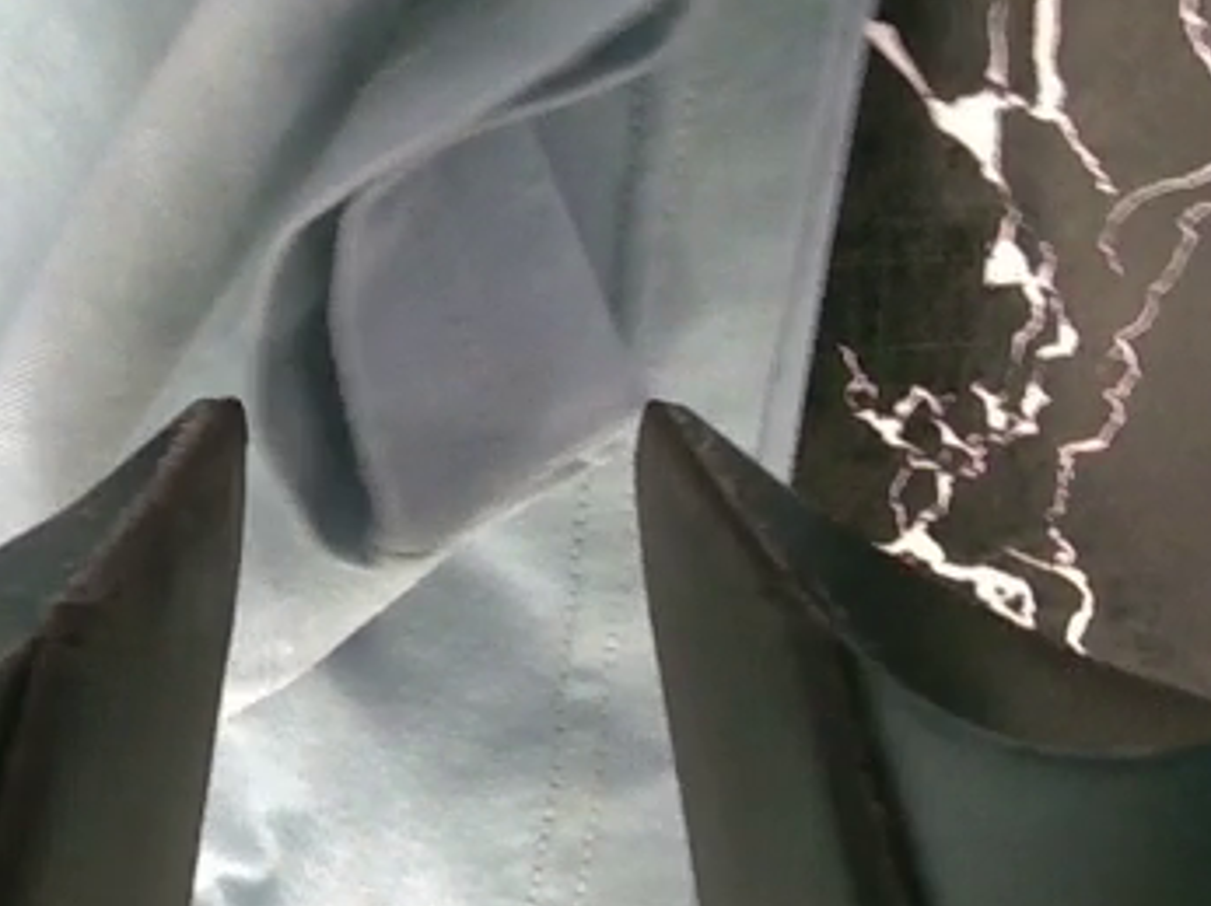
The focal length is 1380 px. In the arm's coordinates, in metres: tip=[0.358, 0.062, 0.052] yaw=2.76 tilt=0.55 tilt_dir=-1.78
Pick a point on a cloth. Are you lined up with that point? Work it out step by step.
Cloth: pixel (22, 208)
Where the gripper would land: (456, 350)
Gap right in the image ≈ -0.059 m
Gap up in the image ≈ 0.014 m
Image right, in the arm's axes = (cos(yaw), sin(yaw)) = (cos(2.76), sin(2.76)) = (-0.928, 0.372)
Image up, in the arm's axes = (-sin(yaw), cos(yaw)) = (-0.372, -0.928)
Move = gap right × image right + gap up × image up = -0.059 × (-0.928, 0.372) + 0.014 × (-0.372, -0.928) = (0.050, -0.035) m
Goal = tip + move = (0.358, 0.062) + (0.050, -0.035) = (0.408, 0.027) m
Length of the move = √(0.050² + (-0.035)²) = 0.061 m
Lined up (within 0.02 m)? 0.061 ≥ 0.02, so no
